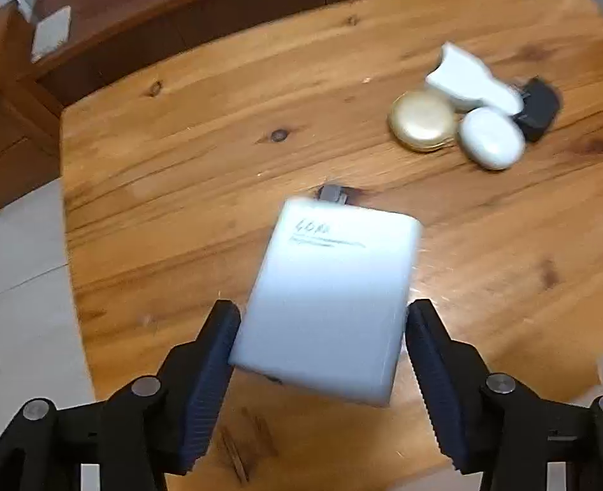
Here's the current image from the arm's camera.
- Which is farther out, the surface at [566, 455] or the surface at [71, 136]? Reply in plain English.
- The farther one is the surface at [71, 136].
- Compute the depth of the wooden table located at [204, 165] in camera coordinates. [cm] Reply in plain English.
- Approximately 31.0 cm.
